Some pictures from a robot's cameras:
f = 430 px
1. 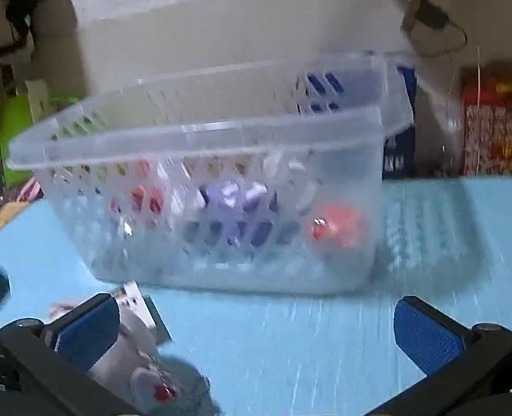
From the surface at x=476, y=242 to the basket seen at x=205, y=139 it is 22.1 cm.
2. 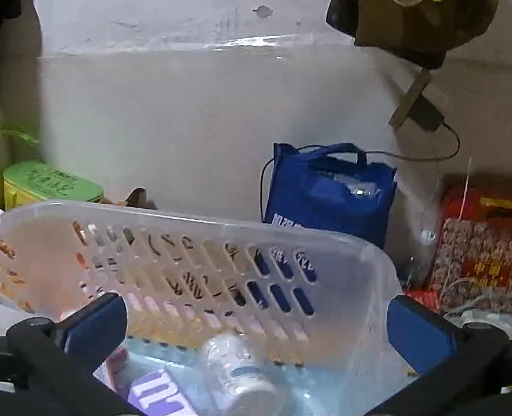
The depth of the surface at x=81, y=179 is 109.5 cm.
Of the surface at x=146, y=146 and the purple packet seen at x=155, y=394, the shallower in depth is the purple packet seen at x=155, y=394.
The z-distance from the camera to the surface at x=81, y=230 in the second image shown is 32.3 cm.
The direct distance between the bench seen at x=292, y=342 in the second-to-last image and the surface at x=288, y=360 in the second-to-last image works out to 1.4 cm.
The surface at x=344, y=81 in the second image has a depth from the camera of 86.3 cm.
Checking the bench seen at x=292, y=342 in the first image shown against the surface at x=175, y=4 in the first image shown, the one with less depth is the bench seen at x=292, y=342 in the first image shown.
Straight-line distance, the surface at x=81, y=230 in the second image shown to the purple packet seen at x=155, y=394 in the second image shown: 14.5 cm.
